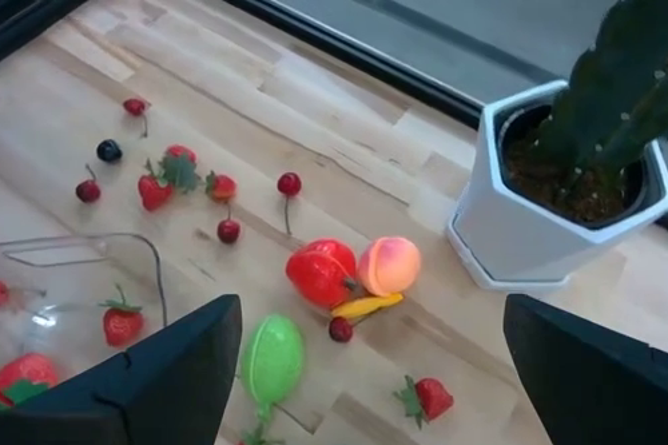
**Question:** Work out how far the green fruit @ (273, 356) is from the orange ball @ (389, 265).
A) 204 millimeters
B) 553 millimeters
C) 124 millimeters
D) 336 millimeters
**Answer:** C

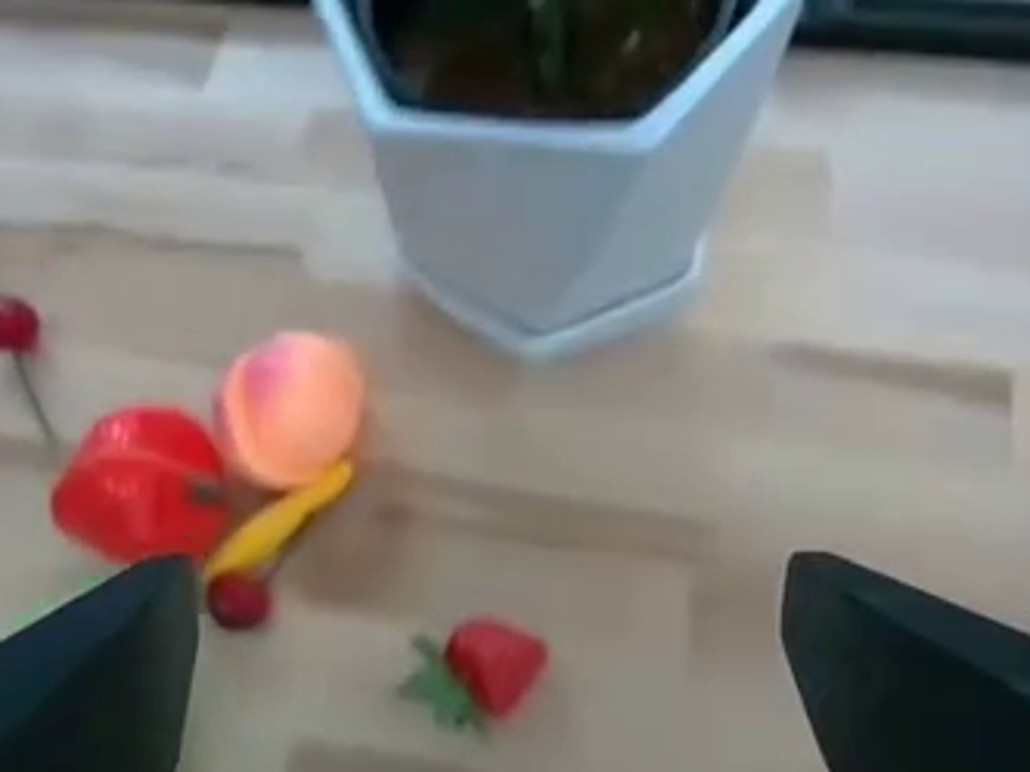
**Question:** Work out how far the orange ball @ (293, 382) is from the red berry @ (10, 323).
A) 136 millimeters
B) 69 millimeters
C) 269 millimeters
**Answer:** A

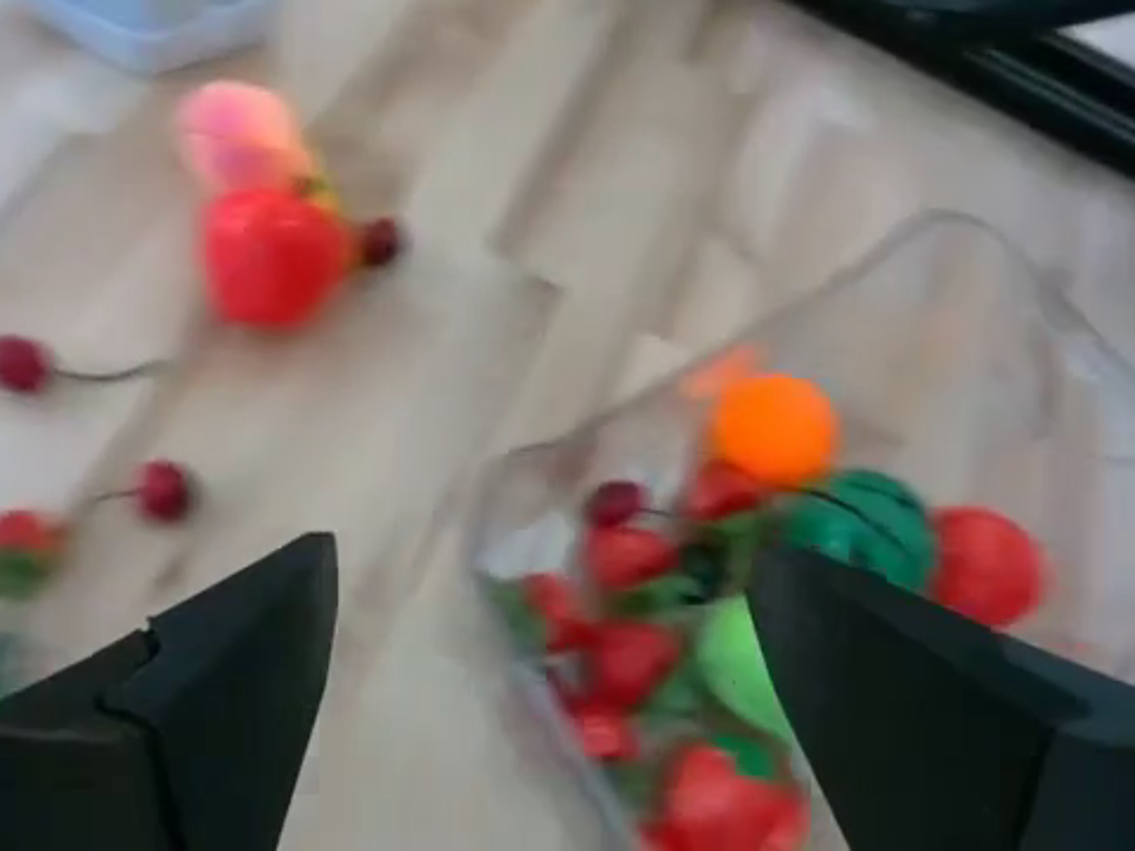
**Question:** Work out how far the cherry @ (620, 497) is from the strawberry @ (637, 648).
A) 63 millimeters
B) 34 millimeters
**Answer:** A

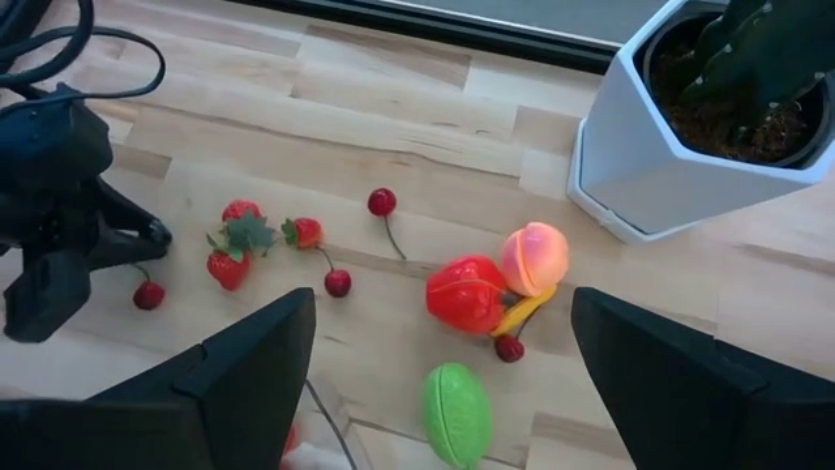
**Question:** Work out how far the green fruit @ (457, 402) is from the red fruit @ (509, 346).
A) 133 millimeters
B) 63 millimeters
C) 192 millimeters
D) 92 millimeters
**Answer:** B

